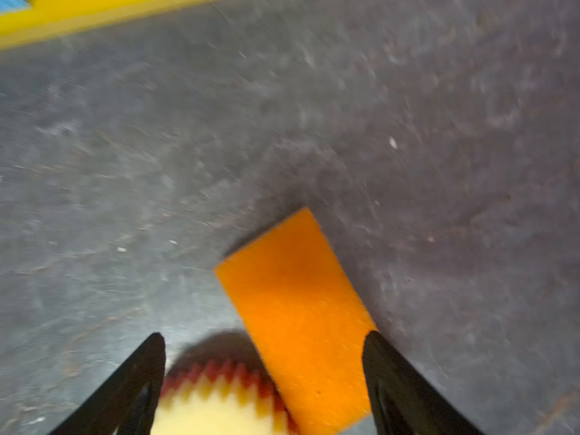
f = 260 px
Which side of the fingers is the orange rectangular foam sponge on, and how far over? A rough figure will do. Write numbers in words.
three centimetres right

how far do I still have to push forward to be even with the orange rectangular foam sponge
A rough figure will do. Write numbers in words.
four centimetres

